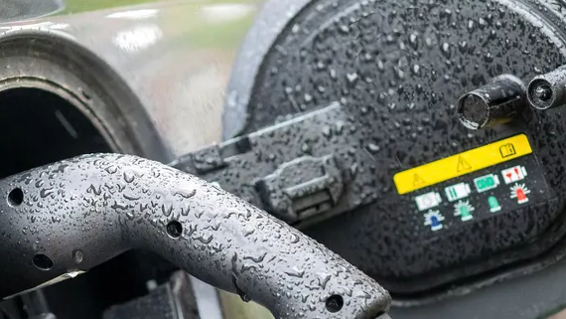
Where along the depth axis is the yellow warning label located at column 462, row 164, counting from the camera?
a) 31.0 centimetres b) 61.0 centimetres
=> b
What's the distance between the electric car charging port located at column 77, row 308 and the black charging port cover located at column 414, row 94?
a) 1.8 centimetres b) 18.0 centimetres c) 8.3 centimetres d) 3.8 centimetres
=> b
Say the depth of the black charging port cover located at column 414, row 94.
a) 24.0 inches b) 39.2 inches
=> a
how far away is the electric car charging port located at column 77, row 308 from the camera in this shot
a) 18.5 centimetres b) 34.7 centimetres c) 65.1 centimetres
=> c
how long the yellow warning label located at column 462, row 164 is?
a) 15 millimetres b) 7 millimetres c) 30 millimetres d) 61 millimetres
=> d
